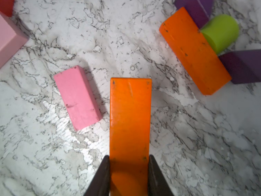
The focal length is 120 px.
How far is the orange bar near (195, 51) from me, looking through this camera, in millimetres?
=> 124 mm
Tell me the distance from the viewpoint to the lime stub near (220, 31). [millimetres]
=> 122 mm
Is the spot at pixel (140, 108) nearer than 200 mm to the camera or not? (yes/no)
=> yes
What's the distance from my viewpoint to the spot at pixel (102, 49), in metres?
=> 0.137 m
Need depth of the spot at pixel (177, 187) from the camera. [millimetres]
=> 140 mm
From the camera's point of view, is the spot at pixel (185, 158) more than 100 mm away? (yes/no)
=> yes
